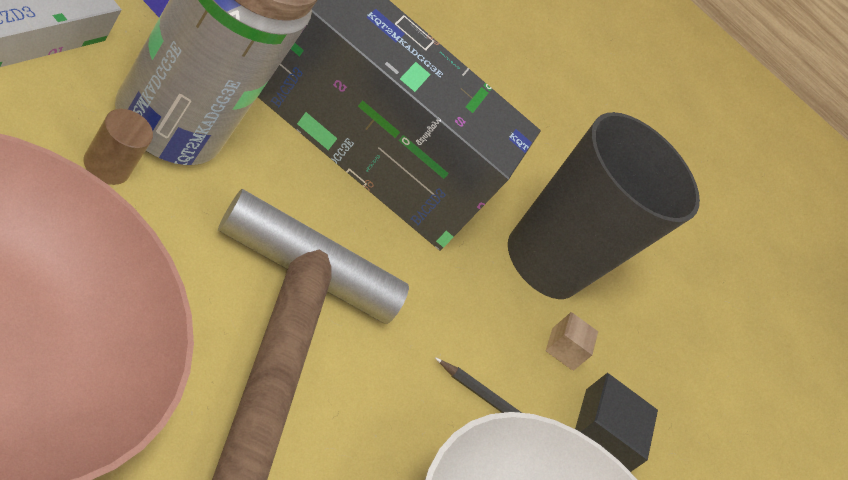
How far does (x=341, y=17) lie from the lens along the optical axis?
27.89 inches

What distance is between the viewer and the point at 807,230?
1046 millimetres

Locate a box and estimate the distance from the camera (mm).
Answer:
(399, 114), 711 mm

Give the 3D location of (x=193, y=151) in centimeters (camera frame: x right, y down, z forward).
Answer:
(-12.8, -4.9, 66.0)

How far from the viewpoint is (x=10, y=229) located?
22.61 inches

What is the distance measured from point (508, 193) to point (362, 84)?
16.7 centimetres

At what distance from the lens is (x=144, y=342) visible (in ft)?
1.854

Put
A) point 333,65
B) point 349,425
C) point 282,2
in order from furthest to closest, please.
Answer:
point 333,65 → point 349,425 → point 282,2

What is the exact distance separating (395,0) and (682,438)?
38.6 cm

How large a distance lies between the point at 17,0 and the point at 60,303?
0.590 ft

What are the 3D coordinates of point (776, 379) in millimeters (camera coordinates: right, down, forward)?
(262, 104, 880)

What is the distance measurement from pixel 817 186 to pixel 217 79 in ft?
2.246

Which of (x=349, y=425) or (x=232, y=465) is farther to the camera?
(x=349, y=425)

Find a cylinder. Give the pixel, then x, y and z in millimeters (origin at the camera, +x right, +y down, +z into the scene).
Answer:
(118, 146), at (-159, -49, 615)

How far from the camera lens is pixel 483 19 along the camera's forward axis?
0.954m

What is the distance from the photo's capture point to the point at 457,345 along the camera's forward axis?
2.339 feet

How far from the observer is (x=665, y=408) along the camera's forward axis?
2.583 feet

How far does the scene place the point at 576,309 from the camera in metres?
0.797

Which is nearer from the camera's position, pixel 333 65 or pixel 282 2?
pixel 282 2
